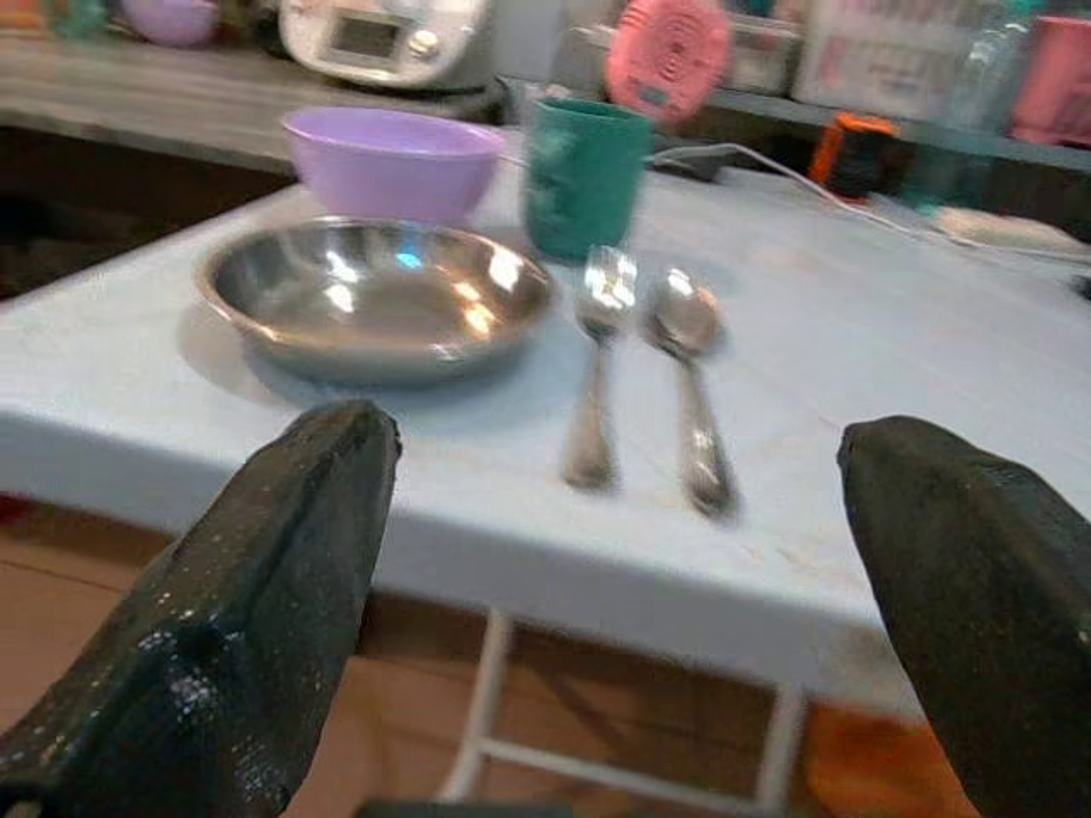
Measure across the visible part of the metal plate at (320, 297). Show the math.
True span: about 14.0 cm
Opposite edges: (200, 286), (543, 319)
Span in pixels = sqrt((543 - 200)^2 + (319 - 286)^2) = 345 px
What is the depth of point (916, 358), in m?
0.402
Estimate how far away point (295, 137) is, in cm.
41.0
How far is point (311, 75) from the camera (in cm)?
99.0
